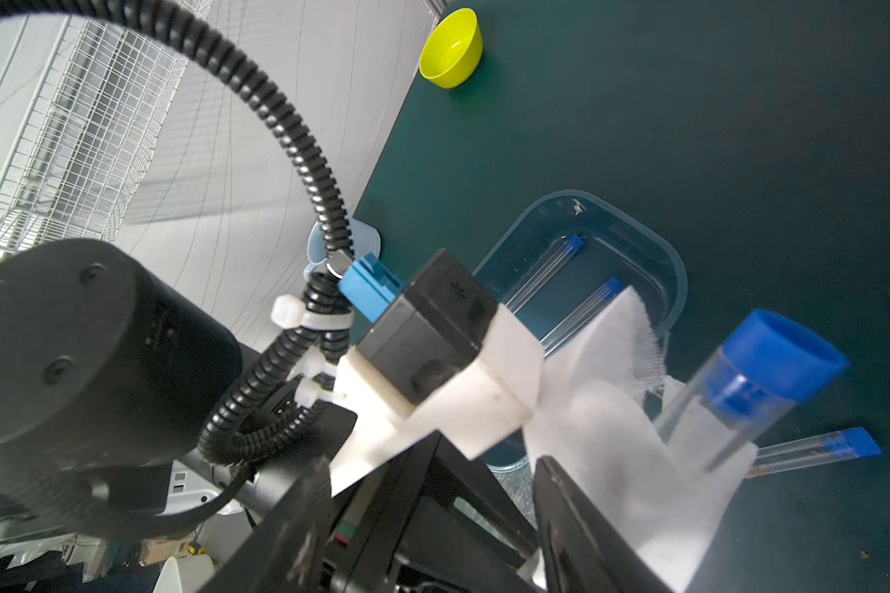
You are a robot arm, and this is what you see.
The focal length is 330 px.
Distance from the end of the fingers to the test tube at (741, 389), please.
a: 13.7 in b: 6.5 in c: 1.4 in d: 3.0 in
d

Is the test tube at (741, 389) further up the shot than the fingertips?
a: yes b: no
a

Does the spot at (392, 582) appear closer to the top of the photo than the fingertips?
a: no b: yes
a

